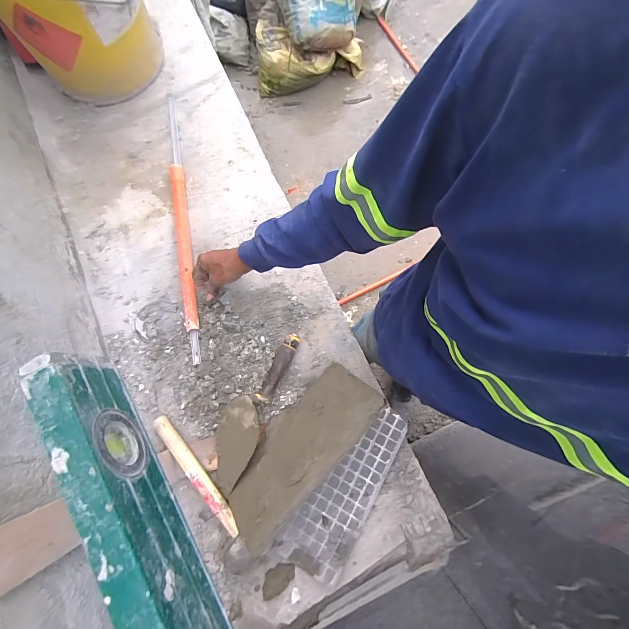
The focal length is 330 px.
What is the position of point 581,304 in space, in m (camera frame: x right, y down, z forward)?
(0.141, -0.005, 0.175)

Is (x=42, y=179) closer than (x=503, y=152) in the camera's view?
No

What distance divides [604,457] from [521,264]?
215 mm

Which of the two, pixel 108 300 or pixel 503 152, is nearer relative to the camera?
pixel 503 152

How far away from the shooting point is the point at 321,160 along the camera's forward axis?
1.60 meters

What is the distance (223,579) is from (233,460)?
0.20 m

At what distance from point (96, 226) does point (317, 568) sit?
80.4 cm

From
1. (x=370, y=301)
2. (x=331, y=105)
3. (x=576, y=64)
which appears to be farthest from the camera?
(x=331, y=105)

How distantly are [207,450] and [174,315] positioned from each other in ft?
0.91

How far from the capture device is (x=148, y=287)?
0.70m

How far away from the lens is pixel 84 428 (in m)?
0.18

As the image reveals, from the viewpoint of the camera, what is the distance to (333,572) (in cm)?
55.2

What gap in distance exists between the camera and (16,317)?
47.2 centimetres

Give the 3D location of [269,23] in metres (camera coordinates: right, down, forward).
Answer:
(-0.207, -1.322, 1.501)

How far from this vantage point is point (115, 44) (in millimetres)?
699

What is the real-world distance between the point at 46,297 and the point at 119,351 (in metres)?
0.16

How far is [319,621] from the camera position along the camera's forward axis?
21.66 inches

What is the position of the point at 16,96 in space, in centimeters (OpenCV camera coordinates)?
(-67.5, -49.4, 74.9)

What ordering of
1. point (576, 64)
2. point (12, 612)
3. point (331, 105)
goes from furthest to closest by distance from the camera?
point (331, 105) → point (12, 612) → point (576, 64)

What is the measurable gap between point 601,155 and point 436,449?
42.30 inches

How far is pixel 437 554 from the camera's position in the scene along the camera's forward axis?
590 millimetres

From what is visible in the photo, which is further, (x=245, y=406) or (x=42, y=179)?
(x=42, y=179)

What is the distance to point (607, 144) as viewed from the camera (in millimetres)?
145
